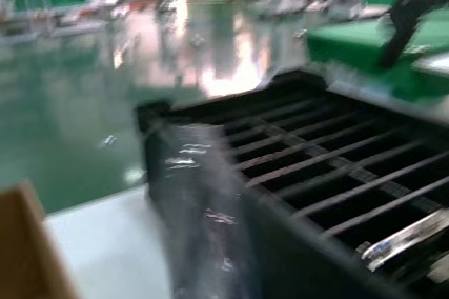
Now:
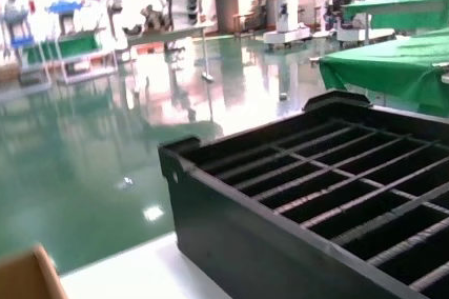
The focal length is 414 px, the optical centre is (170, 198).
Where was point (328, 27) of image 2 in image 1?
[323, 0]
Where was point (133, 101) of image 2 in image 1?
[119, 60]
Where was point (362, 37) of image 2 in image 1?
[353, 13]
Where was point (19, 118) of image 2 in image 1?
[2, 68]
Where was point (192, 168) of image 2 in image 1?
[158, 130]
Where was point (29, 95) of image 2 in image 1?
[14, 45]
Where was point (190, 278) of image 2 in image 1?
[155, 227]
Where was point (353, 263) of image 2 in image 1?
[280, 214]
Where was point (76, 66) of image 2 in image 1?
[63, 19]
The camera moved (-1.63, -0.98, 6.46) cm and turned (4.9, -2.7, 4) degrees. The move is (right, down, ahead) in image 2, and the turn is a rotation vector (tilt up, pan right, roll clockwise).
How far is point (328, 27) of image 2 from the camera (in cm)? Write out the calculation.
Match in image 1: (323, 0)
Lens distortion: small
Corrected for the turn = (323, 0) rotated by (-4.9, 2.7, -4) degrees = (327, 28)
Disparity in x = 327 - 328 = -1 px, too small to triangulate
Depth by eye ≈ 583.8 cm
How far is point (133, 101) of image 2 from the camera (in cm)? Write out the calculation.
Match in image 1: (119, 60)
Lens distortion: small
Corrected for the turn = (119, 60) rotated by (-4.9, 2.7, -4) degrees = (132, 102)
Disparity in x = 132 - 133 = -1 px, too small to triangulate
Depth by eye ≈ 477.4 cm
